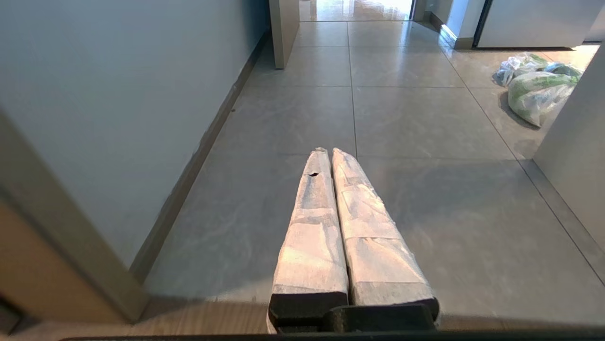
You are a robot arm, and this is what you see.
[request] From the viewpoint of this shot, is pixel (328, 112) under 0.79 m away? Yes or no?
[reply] No
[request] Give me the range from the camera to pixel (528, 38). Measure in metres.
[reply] 1.931 m
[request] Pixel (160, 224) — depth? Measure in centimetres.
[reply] 91.0 cm
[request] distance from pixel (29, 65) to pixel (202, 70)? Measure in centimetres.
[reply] 72.1 cm
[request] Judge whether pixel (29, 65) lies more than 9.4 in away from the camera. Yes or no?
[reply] Yes
